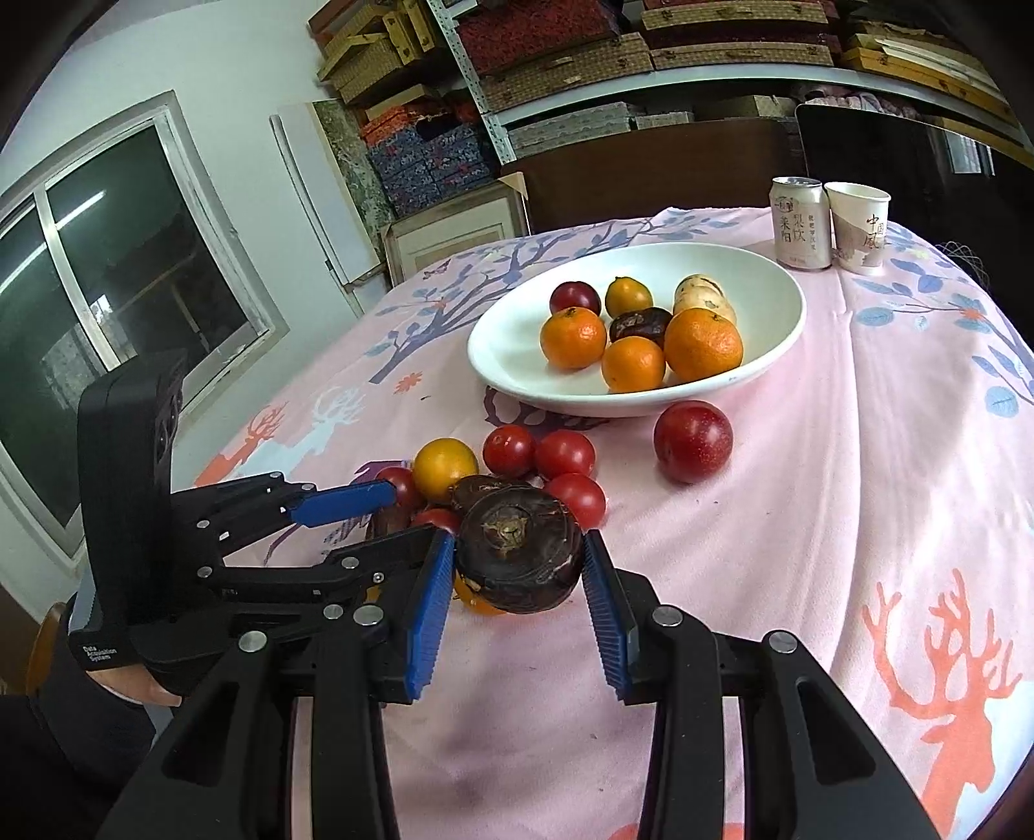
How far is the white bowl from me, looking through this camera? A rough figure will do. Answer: The camera is 309 millimeters from the white bowl.
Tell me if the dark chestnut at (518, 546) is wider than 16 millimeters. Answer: Yes
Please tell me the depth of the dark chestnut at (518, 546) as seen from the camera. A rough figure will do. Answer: It's 114 millimeters away.
